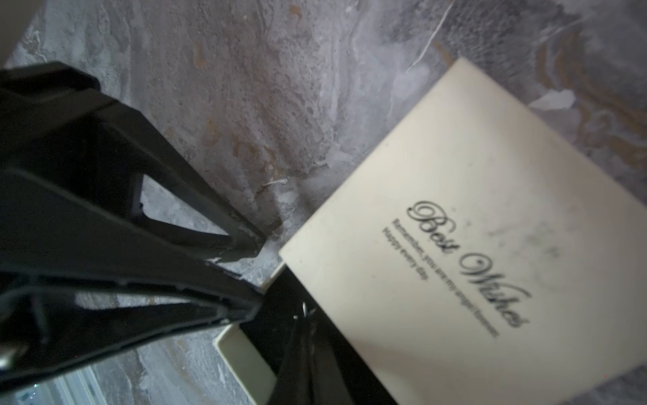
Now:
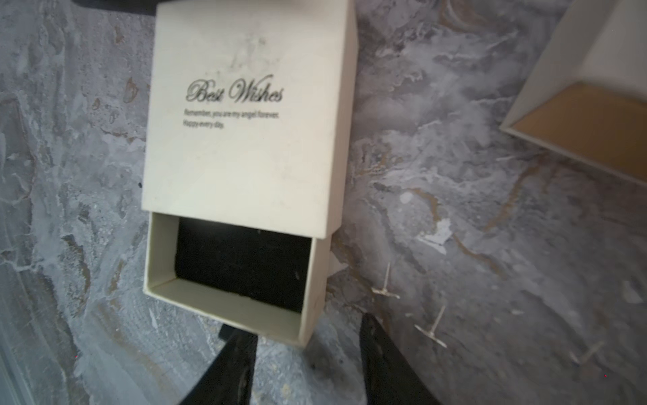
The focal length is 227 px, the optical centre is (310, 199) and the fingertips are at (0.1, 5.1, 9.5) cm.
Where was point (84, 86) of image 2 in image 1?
[154, 105]
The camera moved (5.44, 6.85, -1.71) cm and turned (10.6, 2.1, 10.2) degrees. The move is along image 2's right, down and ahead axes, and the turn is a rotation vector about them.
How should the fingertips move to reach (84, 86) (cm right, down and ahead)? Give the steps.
In image 1: (154, 105)
Lens distortion: small
With the camera's turn undone = (154, 105) rotated by (-10.6, -2.1, -10.2) degrees = (139, 178)
Shift in y = 178 - 86 = 92 px
Pixels from centre = 178 - 199 = -21 px
Depth = (focal length * move down - pixels from centre * move ahead) / shift = (227 * 6.85 - (-21) * (-1.71)) / 92 = (1554.95 - 35.91) / 92 = 1519.04 / 92 = 16.5 cm
Right of the camera ≈ -16.5 cm
Down from the camera ≈ -7.7 cm
From the fingertips = (right, down, depth) - fingertips = (-16.5, -7.7, 16.5) - (0.1, 5.1, 9.5) = (-16.6, -12.8, 7.0) cm
Between the fingers? no
